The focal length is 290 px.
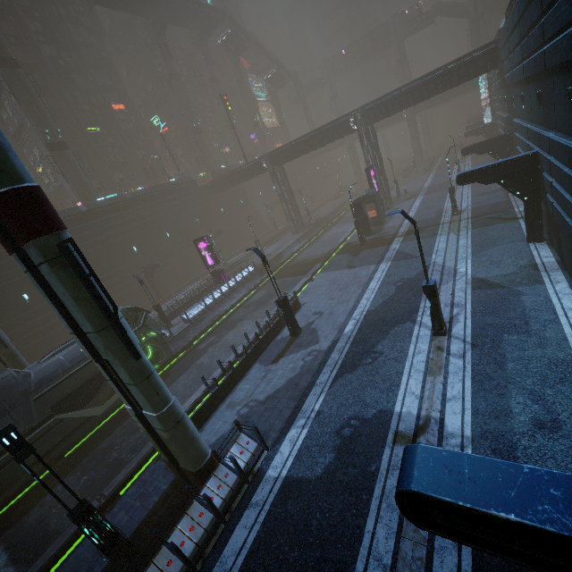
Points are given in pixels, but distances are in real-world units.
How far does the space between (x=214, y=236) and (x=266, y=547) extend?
41447mm

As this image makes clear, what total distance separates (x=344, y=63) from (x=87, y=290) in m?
85.5

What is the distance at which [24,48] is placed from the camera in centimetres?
3919

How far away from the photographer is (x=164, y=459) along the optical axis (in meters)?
10.1

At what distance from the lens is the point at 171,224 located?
136ft

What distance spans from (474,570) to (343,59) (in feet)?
292

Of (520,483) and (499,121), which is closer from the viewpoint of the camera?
(520,483)

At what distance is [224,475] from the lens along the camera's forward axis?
930cm

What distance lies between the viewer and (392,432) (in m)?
9.12

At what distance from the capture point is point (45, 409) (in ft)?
47.5

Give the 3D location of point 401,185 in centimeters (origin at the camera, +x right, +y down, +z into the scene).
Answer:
(1977, -1717, 4884)

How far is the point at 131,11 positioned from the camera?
4269 centimetres

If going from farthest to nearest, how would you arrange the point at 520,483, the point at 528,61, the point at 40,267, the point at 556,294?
the point at 528,61, the point at 556,294, the point at 40,267, the point at 520,483

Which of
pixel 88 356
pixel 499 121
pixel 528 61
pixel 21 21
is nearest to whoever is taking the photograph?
pixel 88 356

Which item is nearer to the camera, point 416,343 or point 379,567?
point 379,567

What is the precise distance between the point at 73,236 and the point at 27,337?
11.3m

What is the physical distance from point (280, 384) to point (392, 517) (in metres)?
6.93

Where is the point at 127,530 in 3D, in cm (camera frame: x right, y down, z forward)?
(-525, 809, 947)

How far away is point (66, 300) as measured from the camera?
23.7ft

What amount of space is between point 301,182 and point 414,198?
41.1m

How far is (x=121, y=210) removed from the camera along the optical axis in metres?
36.6

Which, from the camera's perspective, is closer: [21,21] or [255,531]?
[255,531]

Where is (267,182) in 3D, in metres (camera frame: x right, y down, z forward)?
(-3.92, -22.11, 61.25)
